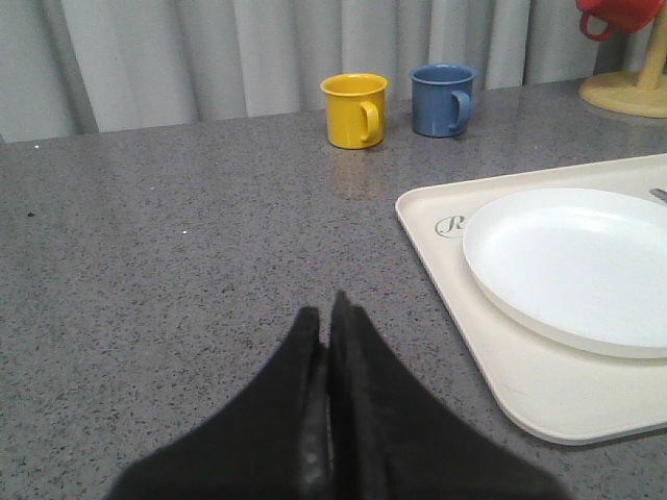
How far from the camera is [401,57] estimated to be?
71.1 centimetres

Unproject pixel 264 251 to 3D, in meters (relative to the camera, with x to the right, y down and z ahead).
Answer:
(-0.058, 0.020, 0.424)

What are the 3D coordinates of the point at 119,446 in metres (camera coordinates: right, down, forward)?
(-0.116, 0.118, 0.278)

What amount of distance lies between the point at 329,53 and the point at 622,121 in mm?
372

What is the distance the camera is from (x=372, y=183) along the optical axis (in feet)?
1.693

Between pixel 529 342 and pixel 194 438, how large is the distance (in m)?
0.297

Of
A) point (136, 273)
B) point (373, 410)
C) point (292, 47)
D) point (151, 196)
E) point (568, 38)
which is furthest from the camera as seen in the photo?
point (568, 38)

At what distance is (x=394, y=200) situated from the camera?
0.485 metres

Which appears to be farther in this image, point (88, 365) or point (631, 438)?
point (88, 365)

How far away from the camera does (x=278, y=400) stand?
7.5 centimetres

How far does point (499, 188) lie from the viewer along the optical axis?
0.483 m

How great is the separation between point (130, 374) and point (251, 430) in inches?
11.30

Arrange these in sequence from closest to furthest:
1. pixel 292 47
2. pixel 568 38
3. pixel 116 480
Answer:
1. pixel 116 480
2. pixel 292 47
3. pixel 568 38

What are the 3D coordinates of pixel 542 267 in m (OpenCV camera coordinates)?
(0.155, 0.030, 0.382)

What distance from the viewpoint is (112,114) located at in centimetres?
66.8

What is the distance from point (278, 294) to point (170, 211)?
17.4cm

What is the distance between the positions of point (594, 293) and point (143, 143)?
52.6 centimetres

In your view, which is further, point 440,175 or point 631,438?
point 440,175

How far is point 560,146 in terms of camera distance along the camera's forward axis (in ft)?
1.855

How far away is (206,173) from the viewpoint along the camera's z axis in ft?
1.828

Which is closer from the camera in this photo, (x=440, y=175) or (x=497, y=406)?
(x=497, y=406)

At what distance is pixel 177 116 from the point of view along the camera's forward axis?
2.240 feet

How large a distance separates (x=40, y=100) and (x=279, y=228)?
0.405 metres
